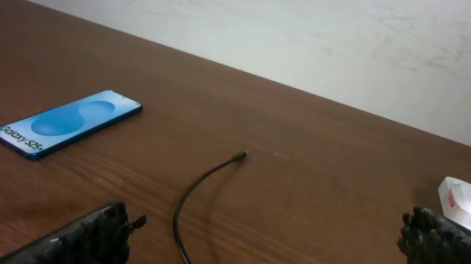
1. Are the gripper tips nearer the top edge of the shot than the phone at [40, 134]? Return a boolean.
false
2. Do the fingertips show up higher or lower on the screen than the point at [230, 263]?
higher
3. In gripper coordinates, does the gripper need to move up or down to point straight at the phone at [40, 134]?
down
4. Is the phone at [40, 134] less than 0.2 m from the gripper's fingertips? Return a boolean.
false
